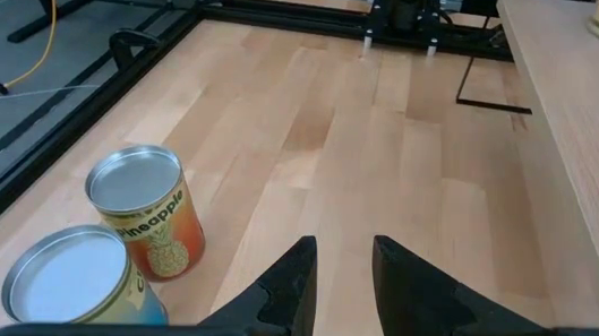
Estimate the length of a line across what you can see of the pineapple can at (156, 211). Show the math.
Actual span: about 11.4 cm
Endpoints: (115, 153), (193, 264)
Span in pixels = sqrt((193 - 115)^2 + (264 - 153)^2) = 136 px
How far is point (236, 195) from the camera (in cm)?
38.7
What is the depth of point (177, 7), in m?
2.60
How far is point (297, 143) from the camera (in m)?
0.45
